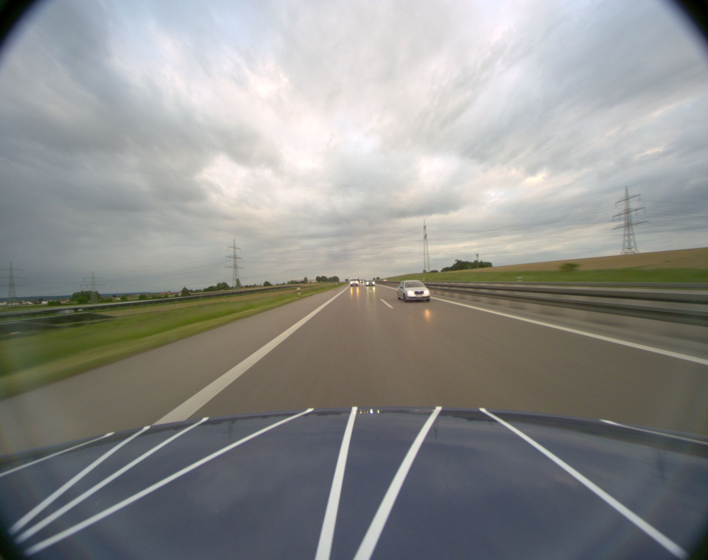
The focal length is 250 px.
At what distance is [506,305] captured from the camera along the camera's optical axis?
13.2 metres

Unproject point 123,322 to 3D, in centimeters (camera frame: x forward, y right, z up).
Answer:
(3942, -3683, -629)

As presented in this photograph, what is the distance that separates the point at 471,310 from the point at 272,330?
896 centimetres

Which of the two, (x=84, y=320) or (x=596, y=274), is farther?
(x=84, y=320)

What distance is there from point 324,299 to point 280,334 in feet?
48.3

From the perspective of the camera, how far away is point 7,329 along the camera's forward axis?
39.5 meters

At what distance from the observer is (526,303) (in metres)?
10.2

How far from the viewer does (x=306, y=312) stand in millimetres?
13361

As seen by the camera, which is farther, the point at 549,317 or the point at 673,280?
the point at 673,280

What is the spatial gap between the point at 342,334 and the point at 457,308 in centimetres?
751

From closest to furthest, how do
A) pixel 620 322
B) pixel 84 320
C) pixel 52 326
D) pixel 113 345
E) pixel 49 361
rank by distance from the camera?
pixel 49 361 < pixel 113 345 < pixel 620 322 < pixel 52 326 < pixel 84 320

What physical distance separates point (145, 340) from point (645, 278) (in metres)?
37.7

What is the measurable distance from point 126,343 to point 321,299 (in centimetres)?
1459

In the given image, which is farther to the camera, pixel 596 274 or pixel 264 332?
pixel 596 274

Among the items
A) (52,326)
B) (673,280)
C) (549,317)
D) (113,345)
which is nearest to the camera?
(113,345)

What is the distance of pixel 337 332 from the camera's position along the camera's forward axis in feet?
26.0

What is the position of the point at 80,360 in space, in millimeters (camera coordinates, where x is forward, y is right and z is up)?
(5784, -6389, -1797)

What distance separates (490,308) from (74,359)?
50.7 ft

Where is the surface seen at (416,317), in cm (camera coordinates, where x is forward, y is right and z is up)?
(1026, 250, -145)

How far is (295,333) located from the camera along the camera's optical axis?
8.17 metres

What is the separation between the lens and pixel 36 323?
38.6 metres

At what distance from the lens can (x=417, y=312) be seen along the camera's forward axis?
11907mm

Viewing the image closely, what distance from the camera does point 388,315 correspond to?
37.2 feet
